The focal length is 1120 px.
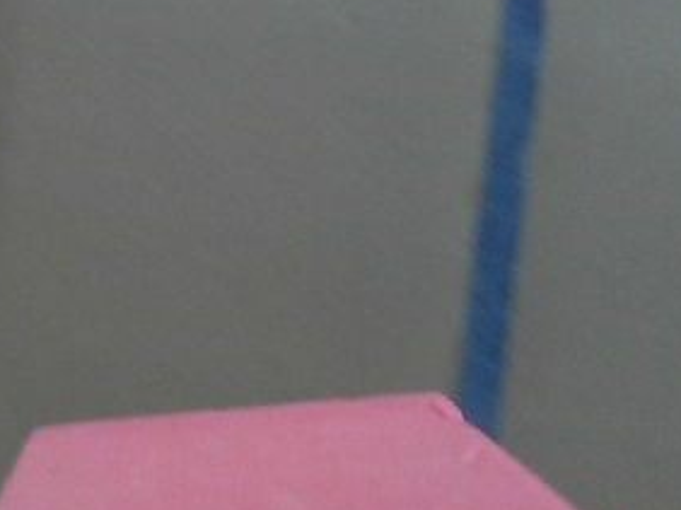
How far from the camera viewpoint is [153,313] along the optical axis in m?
0.254

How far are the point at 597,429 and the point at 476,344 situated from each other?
32 mm

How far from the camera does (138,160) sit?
252 mm

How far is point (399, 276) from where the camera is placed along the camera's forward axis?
0.845 ft

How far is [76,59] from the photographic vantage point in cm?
24.9

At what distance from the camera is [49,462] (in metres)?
0.151

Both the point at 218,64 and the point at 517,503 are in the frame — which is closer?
the point at 517,503

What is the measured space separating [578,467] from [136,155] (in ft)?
0.398

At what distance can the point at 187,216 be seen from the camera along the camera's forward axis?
0.831 ft

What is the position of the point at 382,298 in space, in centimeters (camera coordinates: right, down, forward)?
(0.9, 1.0, 25.7)

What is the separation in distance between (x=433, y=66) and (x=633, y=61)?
4.4cm

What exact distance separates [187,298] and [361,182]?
0.048 m

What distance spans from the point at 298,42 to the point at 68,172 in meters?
0.060

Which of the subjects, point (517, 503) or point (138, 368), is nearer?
point (517, 503)

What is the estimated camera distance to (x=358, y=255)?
25.7 cm

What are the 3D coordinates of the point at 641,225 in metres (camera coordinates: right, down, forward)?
(0.066, -0.007, 0.261)

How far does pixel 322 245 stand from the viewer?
0.256 meters

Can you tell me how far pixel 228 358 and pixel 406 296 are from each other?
43 mm

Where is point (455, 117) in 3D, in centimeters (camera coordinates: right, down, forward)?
(2.5, -3.1, 25.6)

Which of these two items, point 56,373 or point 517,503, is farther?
point 56,373

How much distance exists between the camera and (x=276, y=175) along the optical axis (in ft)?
0.834
